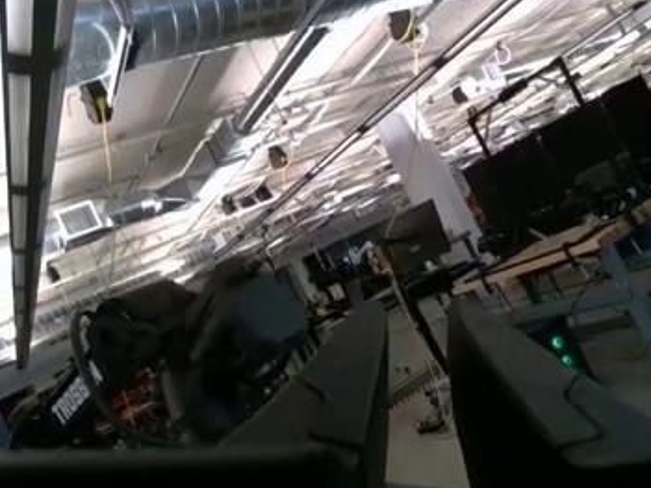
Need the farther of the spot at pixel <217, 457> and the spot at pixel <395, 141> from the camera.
It would be the spot at pixel <395, 141>.

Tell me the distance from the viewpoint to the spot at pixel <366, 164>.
Close to 5.23 m.

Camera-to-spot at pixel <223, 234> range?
Estimated at 5.22 m.

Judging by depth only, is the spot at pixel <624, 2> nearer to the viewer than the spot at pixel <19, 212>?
no

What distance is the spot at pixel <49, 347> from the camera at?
4.72 m or so.

